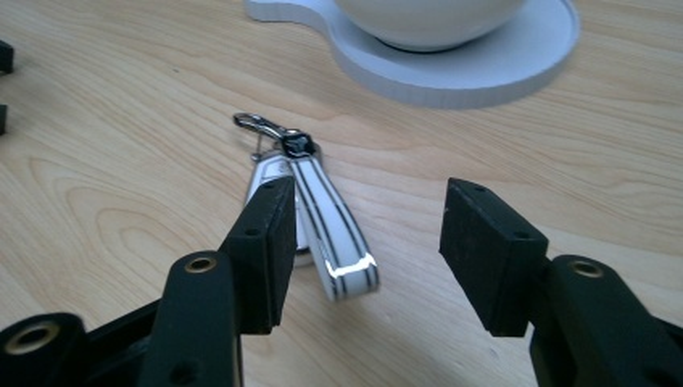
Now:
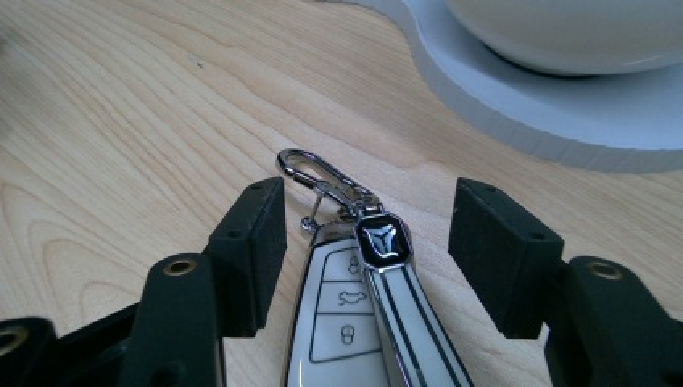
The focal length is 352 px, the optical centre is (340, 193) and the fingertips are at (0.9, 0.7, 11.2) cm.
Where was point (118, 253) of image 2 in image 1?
[122, 191]
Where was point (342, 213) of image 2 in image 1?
[275, 144]
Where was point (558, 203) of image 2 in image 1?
[424, 130]
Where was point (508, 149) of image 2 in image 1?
[393, 101]
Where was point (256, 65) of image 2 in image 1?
[218, 67]
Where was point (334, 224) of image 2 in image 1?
[270, 151]
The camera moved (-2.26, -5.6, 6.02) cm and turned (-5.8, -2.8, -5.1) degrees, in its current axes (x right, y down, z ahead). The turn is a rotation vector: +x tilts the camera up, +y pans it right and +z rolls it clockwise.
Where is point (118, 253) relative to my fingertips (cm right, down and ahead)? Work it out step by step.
Same point in image 1: (122, 191)
Lens distortion: small
Without the rotation = (122, 191) rotated by (5.8, 2.8, 5.1) degrees = (146, 138)
Shift in y = 138 - 253 = -115 px
Pixels from centre = 138 - 193 = -55 px
Depth = (focal length · move down - pixels from centre · move ahead) / shift = (352 · (-5.6) - (-55) · 6.02) / (-115) = (-1971.2 - (-331.1)) / (-115) = -1640.1 / (-115) = 14.3 cm
Right of the camera = (x - centre x) · depth / focal length = (118 - 340) · 14.3 / 352 = -9.0 cm
Down from the camera = (y - centre y) · depth / focal length = (253 - 193) · 14.3 / 352 = 2.4 cm
Offset = (right, down, depth) - fingertips = (-9.0, 2.4, 14.3) - (0.9, 0.7, 11.2) = (-9.9, 1.7, 3.1) cm
Between the fingers? no
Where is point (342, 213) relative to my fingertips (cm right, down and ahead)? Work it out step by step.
Same point in image 1: (275, 144)
Lens distortion: small
Without the rotation = (275, 144) rotated by (5.8, 2.8, 5.1) degrees = (298, 103)
Shift in y = 103 - 213 = -110 px
Pixels from centre = 103 - 193 = -90 px
Depth = (focal length · move down - pixels from centre · move ahead) / shift = (352 · (-5.6) - (-90) · 6.02) / (-110) = (-1971.2 - (-541.8)) / (-110) = -1429.4 / (-110) = 13.0 cm
Right of the camera = (x - centre x) · depth / focal length = (342 - 340) · 13.0 / 352 = 0.1 cm
Down from the camera = (y - centre y) · depth / focal length = (213 - 193) · 13.0 / 352 = 0.7 cm
Offset = (right, down, depth) - fingertips = (0.1, 0.7, 13.0) - (0.9, 0.7, 11.2) = (-0.8, 0.0, 1.8) cm
Between the fingers? no
